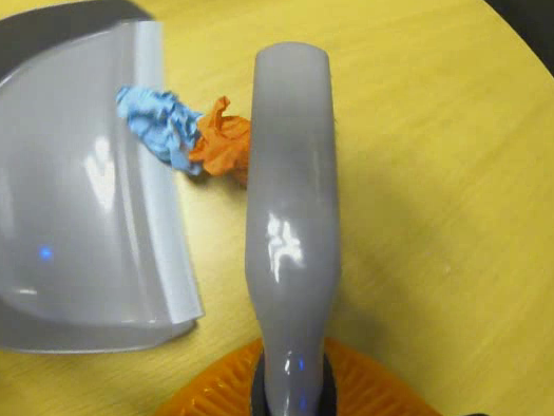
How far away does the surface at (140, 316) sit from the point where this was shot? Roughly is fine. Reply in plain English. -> Close to 0.15 m.
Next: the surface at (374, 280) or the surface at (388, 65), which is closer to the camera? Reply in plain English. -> It looks like the surface at (374, 280) is nearer.
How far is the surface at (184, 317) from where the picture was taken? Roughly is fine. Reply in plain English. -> Depth: 0.15 m.
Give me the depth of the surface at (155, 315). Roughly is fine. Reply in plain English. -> About 0.15 m from the camera.
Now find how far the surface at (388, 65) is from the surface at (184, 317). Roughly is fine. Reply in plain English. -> Looks like 0.20 m.
